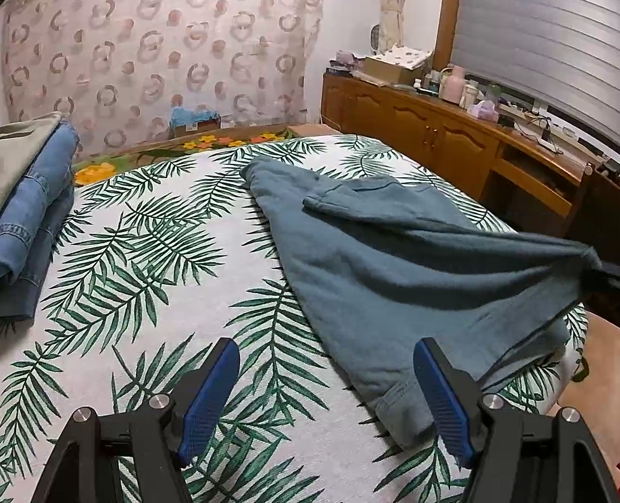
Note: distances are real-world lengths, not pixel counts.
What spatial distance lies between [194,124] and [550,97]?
2185 mm

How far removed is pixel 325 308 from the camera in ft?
0.632

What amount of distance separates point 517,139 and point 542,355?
1.284 metres

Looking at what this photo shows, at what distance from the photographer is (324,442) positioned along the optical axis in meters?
0.129

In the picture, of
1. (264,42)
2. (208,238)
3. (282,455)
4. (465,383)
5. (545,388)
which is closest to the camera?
(465,383)

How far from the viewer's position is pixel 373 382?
14.6 centimetres

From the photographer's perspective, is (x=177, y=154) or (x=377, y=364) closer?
(x=377, y=364)

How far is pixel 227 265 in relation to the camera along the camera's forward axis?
228 mm

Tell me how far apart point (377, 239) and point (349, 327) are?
0.257ft

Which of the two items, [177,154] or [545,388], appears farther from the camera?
[177,154]

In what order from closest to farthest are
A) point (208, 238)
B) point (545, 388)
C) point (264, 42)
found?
point (545, 388), point (208, 238), point (264, 42)

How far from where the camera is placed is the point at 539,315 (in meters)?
0.146

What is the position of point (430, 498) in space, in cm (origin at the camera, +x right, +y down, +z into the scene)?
(6.0, 12.7, 10.0)

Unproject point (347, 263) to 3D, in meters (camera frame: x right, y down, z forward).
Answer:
(0.027, 0.009, 0.215)

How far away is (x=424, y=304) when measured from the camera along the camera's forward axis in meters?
0.186

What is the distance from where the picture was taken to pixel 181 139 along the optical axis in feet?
4.170

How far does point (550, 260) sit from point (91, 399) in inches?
12.51

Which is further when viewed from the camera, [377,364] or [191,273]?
[191,273]

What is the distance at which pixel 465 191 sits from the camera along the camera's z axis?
1.311 metres

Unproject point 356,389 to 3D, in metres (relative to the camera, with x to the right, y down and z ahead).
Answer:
(0.026, 0.079, 0.154)

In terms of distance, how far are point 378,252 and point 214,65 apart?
6.804 ft

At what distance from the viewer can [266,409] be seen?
142 millimetres

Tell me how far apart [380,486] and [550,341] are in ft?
0.554
